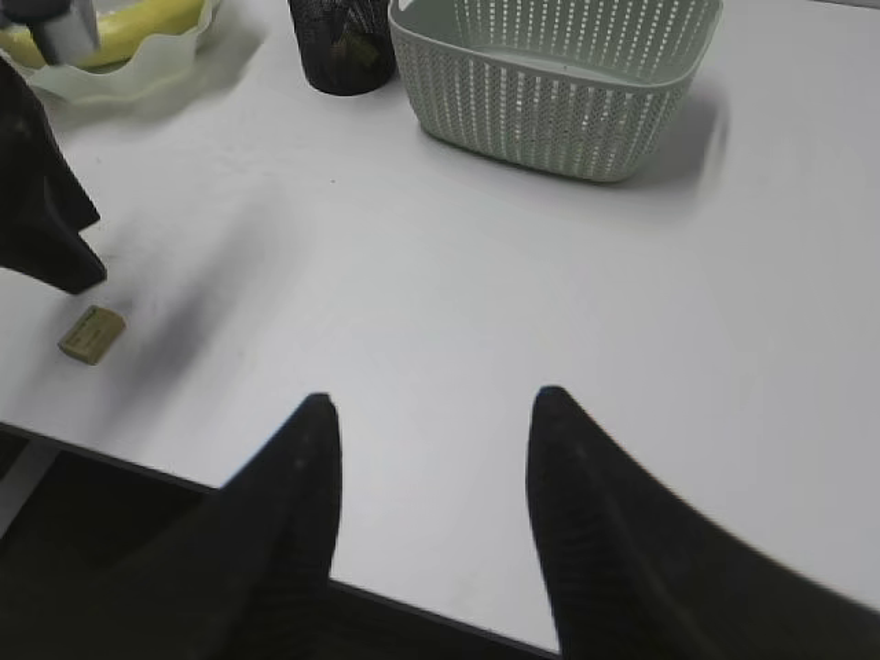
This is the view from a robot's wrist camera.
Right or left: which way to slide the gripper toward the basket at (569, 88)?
Right, judging by the image.
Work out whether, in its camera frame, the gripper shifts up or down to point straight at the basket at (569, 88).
Go up to aim at the basket at (569, 88).
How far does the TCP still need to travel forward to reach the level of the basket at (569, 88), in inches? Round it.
The basket at (569, 88): 12 in.
